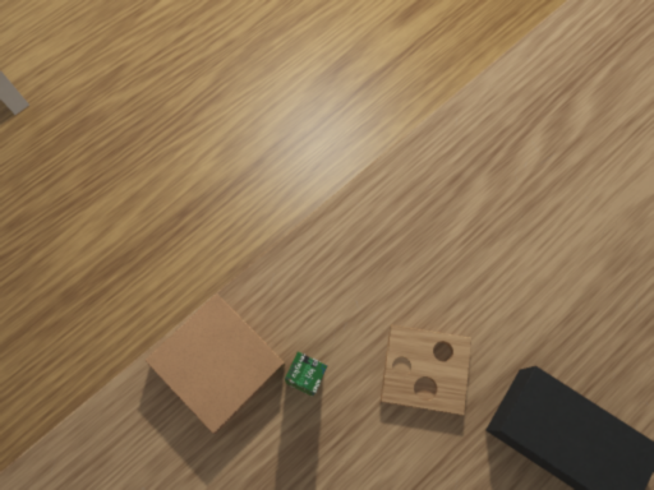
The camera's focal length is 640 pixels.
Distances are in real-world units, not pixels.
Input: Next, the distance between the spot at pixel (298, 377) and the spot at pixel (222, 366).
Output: 0.09 m.
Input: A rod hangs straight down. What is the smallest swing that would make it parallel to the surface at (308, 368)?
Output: 90°.
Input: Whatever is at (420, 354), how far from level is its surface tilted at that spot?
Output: 0°.
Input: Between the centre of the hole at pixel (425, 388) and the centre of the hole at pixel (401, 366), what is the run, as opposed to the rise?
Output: 0.03 m.
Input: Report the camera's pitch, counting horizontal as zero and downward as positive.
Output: 74°.
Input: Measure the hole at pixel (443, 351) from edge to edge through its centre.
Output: 0.02 m.
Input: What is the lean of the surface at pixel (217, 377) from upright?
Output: 90°.
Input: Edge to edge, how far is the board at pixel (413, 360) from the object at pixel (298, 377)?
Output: 0.06 m.
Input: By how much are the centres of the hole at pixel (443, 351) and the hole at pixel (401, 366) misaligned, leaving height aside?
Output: 0.05 m.
